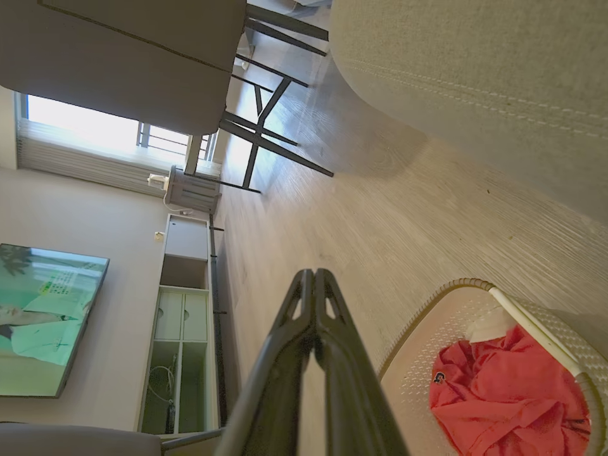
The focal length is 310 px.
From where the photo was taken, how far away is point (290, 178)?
151.8 cm

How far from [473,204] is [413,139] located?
9.97 inches

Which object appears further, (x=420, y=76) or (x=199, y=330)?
(x=199, y=330)

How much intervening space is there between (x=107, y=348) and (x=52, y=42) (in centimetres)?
192.5

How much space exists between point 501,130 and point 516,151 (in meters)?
0.019

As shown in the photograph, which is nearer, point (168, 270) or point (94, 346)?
point (94, 346)

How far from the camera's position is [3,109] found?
2974 millimetres

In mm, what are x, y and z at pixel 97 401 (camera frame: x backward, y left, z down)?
(-1740, 1156, 973)

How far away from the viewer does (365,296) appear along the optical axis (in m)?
0.817

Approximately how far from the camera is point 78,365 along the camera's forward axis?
73.54 inches

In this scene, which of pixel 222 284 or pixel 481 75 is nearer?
pixel 481 75

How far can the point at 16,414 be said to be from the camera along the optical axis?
5.073 ft

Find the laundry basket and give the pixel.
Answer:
(603, 380)

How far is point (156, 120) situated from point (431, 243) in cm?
79.3

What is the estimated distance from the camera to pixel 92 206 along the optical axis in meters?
3.248

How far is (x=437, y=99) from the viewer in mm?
262

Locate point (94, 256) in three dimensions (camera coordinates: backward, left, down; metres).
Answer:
(-2.573, 1.724, 0.232)

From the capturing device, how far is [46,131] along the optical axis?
3306 mm
